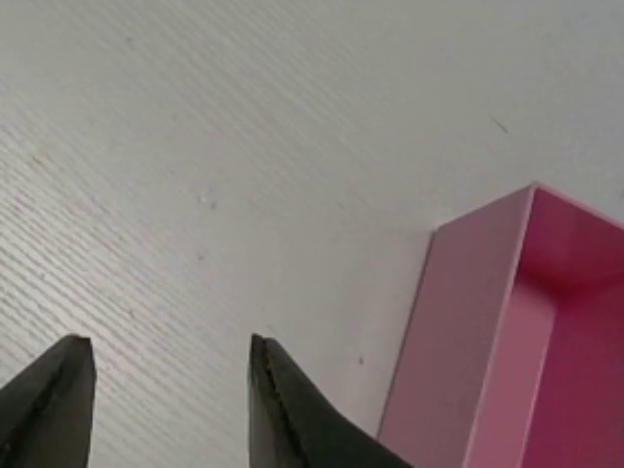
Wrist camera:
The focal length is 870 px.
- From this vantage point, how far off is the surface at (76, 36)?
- 355 mm
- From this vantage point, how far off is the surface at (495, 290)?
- 332 mm
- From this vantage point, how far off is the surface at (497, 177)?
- 425 mm
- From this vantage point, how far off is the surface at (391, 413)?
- 366 mm
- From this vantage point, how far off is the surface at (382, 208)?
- 396 mm
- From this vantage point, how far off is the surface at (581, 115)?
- 454 mm
